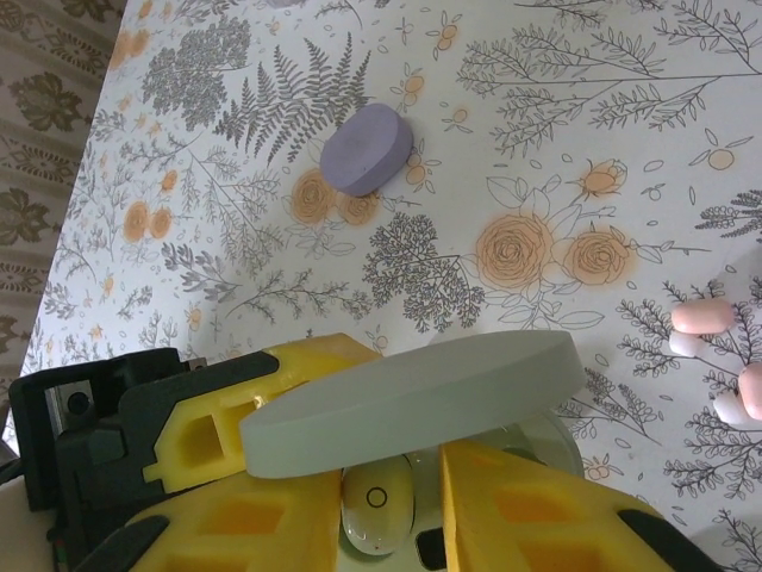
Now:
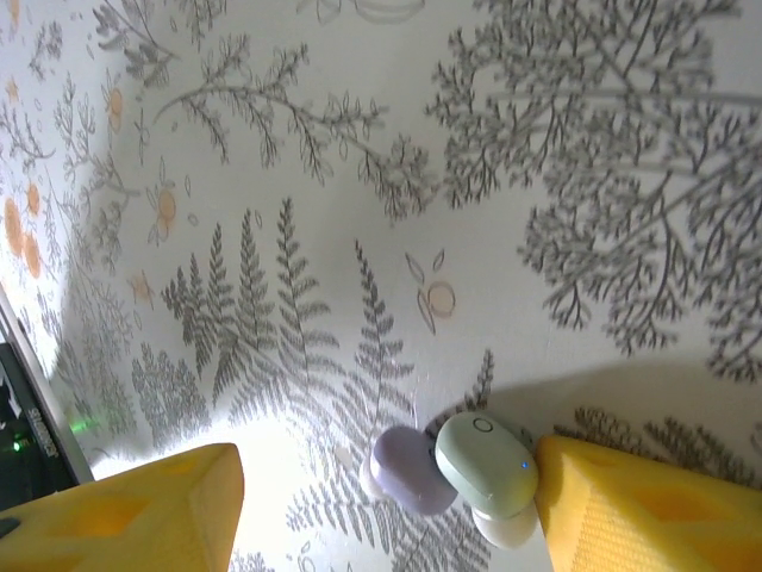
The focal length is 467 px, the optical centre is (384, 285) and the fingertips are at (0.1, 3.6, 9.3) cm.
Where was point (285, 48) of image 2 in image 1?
[301, 271]
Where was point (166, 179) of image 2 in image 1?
[234, 344]
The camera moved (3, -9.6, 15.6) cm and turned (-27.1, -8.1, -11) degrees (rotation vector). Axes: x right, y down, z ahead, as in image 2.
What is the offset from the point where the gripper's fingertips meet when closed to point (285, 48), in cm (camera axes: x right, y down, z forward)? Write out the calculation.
Same point in image 1: (301, 271)
Lens distortion: small
Corrected for the turn = (301, 271) rotated by (27.1, 8.1, 11) degrees = (390, 19)
Disparity in x = 390 - 285 = 105 px
Pixels from centre = 390 - 384 = 6 px
Depth = (focal length * move right - pixels from centre * move ahead) / disparity = (467 * 3 - 6 * 15.6) / 105 = (1401 - 93.6) / 105 = 1307.4 / 105 = 12.5 cm
Right of the camera = (x - centre x) * depth / focal length = (285 - 384) * 12.5 / 467 = -2.6 cm
Down from the camera = (y - centre y) * depth / focal length = (48 - 285) * 12.5 / 467 = -6.3 cm
From the fingertips = (right, down, depth) - fingertips = (-2.6, -6.3, 12.5) - (0.1, 3.6, 9.3) = (-2.7, -9.9, 3.2) cm
Is that point where the fingertips would close? no
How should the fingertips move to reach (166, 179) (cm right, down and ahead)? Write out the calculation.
Same point in image 1: (234, 344)
Lens distortion: small
Corrected for the turn = (234, 344) rotated by (27.1, 8.1, 11) degrees = (311, 94)
Disparity in x = 311 - 166 = 145 px
Pixels from centre = 311 - 384 = -73 px
Depth = (focal length * move right - pixels from centre * move ahead) / disparity = (467 * 3 - (-73) * 15.6) / 145 = (1401 - (-1138.8)) / 145 = 2539.8 / 145 = 17.5 cm
Right of the camera = (x - centre x) * depth / focal length = (166 - 384) * 17.5 / 467 = -8.2 cm
Down from the camera = (y - centre y) * depth / focal length = (179 - 285) * 17.5 / 467 = -4.0 cm
From the fingertips = (right, down, depth) - fingertips = (-8.2, -4.0, 17.5) - (0.1, 3.6, 9.3) = (-8.3, -7.6, 8.2) cm
Is that point where the fingertips would close? no
